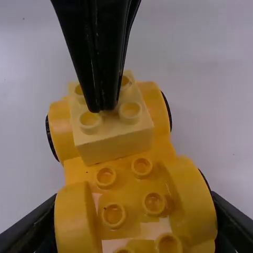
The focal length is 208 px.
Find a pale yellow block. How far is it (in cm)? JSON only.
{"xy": [115, 143], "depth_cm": 8.9}
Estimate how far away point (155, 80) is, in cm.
15.3
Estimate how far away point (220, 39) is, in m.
0.179
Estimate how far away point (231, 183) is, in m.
0.108
